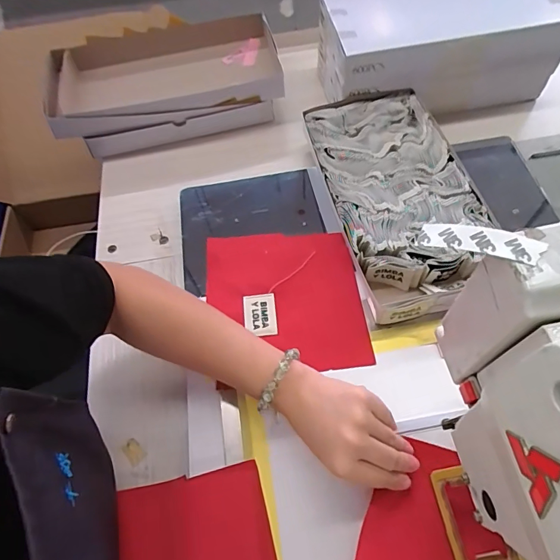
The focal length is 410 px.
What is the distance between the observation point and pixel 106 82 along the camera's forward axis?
637 millimetres

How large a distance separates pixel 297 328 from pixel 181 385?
0.452 ft

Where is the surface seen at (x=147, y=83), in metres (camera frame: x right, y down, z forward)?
(-0.207, -0.308, 0.645)

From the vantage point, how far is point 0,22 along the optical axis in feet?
2.888

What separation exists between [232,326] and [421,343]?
0.658ft

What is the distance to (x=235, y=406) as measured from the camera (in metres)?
0.410

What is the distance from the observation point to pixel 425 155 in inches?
20.33

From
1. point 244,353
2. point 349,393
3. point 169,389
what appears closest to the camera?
point 349,393

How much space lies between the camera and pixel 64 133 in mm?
562

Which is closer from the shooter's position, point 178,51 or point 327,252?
point 327,252

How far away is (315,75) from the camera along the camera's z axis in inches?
26.86

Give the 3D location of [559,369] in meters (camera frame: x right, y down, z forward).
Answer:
(0.118, 0.038, 0.176)

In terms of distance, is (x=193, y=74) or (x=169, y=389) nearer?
(x=169, y=389)

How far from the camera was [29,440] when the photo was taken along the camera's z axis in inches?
10.77

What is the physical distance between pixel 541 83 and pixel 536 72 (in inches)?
1.08

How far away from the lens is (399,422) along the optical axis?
396 millimetres

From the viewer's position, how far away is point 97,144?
1.924 feet

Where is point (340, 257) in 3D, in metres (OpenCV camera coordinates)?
(0.072, -0.027, 0.492)

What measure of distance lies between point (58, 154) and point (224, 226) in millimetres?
489

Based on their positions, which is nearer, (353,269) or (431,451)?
(431,451)

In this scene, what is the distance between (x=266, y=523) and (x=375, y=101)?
525 mm

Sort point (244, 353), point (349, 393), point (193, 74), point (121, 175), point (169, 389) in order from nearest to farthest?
point (349, 393), point (244, 353), point (169, 389), point (121, 175), point (193, 74)

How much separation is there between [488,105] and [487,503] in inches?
22.10
